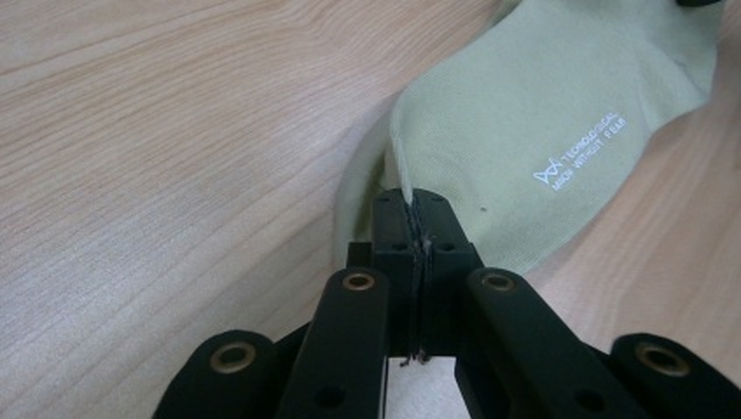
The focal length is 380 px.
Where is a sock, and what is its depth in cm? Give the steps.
Location: (516, 131)
Endpoints: (452, 56), (601, 205)
Span in pixels = sqrt((601 - 452)^2 + (205 - 56)^2) = 211 px
Real span: about 8.6 cm
Depth = focal length * real span / span in pixels = 380 * 8.6 / 211 = 15.5 cm
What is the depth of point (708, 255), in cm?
16.1
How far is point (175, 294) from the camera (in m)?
0.117
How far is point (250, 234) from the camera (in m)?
0.127
